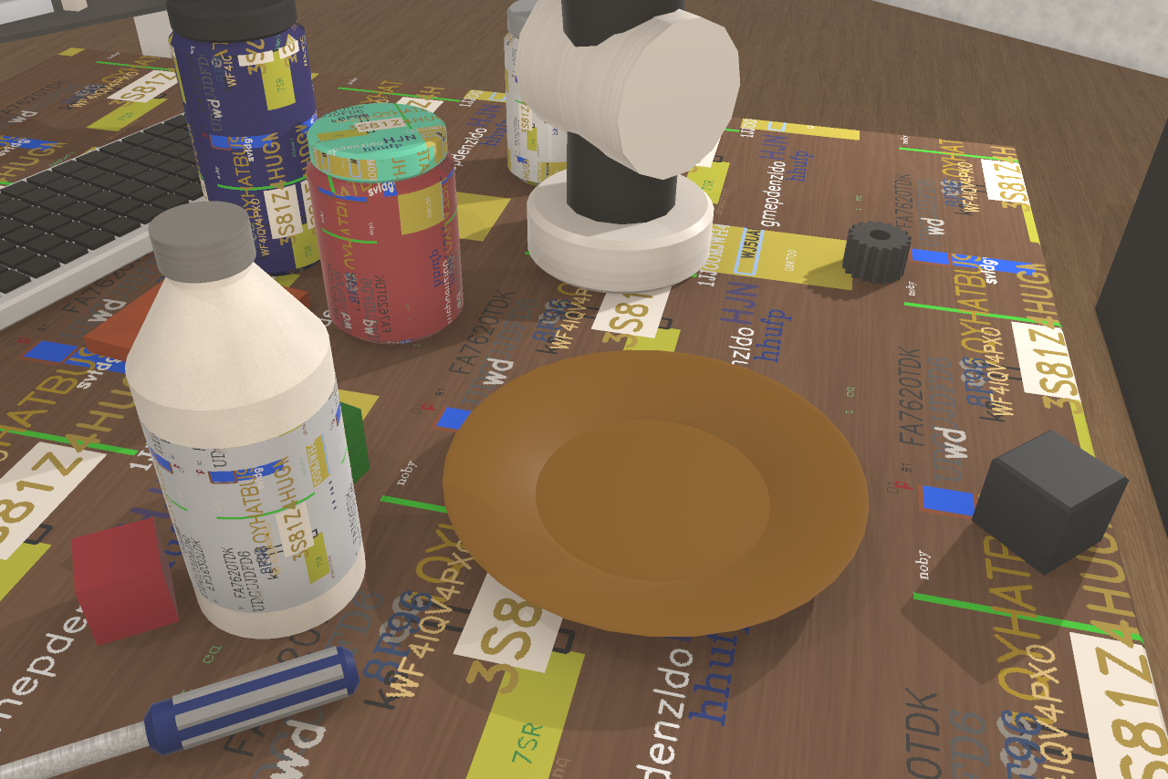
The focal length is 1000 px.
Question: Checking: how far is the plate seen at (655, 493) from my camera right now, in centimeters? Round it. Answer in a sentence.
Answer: From where the picture was taken, the plate seen at (655, 493) is about 45 cm away.

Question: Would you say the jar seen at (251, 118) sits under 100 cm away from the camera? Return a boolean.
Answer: True

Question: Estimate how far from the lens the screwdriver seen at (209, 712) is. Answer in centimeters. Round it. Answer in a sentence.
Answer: The screwdriver seen at (209, 712) appears at a camera distance of 34 cm.

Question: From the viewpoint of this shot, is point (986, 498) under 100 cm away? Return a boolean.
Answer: True

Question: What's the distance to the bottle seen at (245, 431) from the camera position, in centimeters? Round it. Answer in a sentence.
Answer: Relative to the camera, the bottle seen at (245, 431) sits at a depth of 32 cm.

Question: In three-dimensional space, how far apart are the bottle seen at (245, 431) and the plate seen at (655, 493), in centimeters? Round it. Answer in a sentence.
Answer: The Euclidean distance from the bottle seen at (245, 431) to the plate seen at (655, 493) measures 19 cm.

